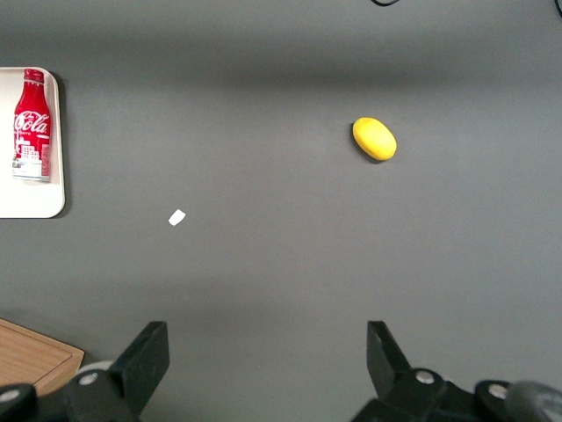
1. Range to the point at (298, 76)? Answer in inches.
around 22.3 in
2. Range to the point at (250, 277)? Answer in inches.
around 23.7 in
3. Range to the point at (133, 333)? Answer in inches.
around 25.0 in
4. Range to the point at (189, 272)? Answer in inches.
around 23.5 in
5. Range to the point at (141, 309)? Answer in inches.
around 23.8 in
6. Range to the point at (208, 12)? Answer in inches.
around 21.8 in
